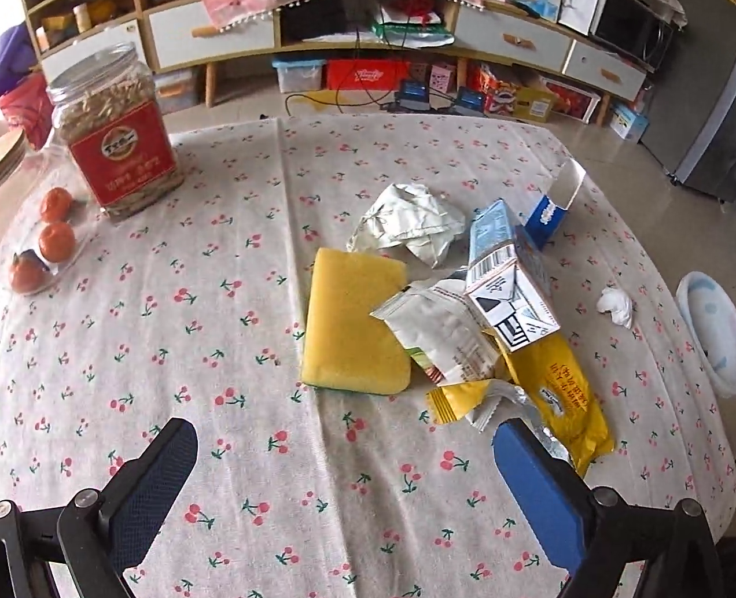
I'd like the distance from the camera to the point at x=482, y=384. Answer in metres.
about 0.199 m
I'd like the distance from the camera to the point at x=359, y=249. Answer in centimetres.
about 26.5 cm
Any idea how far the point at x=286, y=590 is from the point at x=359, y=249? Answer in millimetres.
about 240 mm
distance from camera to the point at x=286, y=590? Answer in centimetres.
about 15.2 cm
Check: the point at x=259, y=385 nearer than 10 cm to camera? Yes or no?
no
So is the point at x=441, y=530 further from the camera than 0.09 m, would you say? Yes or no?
yes
